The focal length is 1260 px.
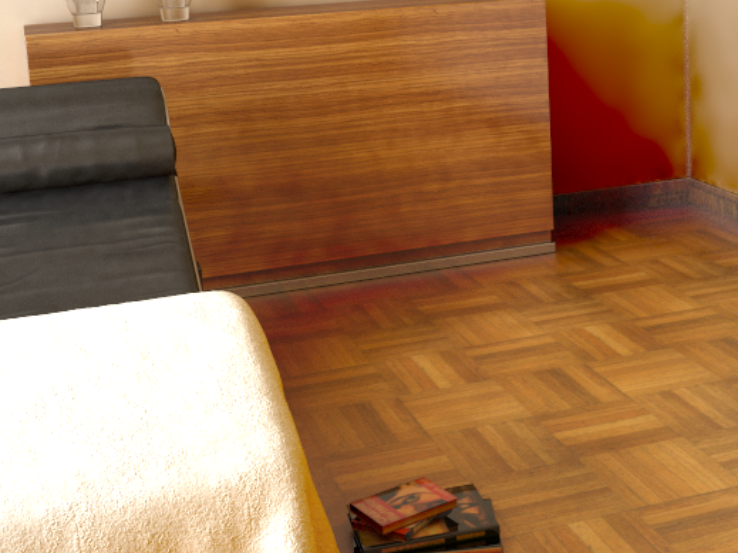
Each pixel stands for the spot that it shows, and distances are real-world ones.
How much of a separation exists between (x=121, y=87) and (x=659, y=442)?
5.39 feet

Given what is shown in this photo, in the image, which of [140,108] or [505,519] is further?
[140,108]

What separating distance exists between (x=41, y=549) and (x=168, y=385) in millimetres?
342

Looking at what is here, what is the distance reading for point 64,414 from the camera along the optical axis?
2.11 meters

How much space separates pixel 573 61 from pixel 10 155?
236cm

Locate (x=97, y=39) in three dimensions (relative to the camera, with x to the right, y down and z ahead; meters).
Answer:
(-0.82, -0.72, 3.79)

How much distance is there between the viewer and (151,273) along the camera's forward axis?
9.95ft

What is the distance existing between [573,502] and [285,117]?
1822 millimetres

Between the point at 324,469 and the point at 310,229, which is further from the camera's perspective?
the point at 310,229

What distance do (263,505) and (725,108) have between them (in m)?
3.15

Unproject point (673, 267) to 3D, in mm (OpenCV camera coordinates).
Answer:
(1006, -25, 4129)

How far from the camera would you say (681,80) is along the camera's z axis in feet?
15.9

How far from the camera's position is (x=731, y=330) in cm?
352

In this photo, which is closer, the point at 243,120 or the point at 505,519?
the point at 505,519

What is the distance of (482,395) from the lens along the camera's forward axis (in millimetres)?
3206

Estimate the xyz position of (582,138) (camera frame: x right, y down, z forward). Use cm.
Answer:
(82, -53, 479)

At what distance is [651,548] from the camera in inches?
95.7

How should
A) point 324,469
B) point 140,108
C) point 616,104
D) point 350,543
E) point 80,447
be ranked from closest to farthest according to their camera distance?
point 80,447
point 350,543
point 324,469
point 140,108
point 616,104

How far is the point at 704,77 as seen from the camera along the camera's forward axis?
15.5ft

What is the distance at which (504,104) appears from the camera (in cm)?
420

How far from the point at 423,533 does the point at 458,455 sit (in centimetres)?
43

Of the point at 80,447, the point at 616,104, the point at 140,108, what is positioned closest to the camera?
the point at 80,447

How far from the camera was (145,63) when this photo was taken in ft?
12.6
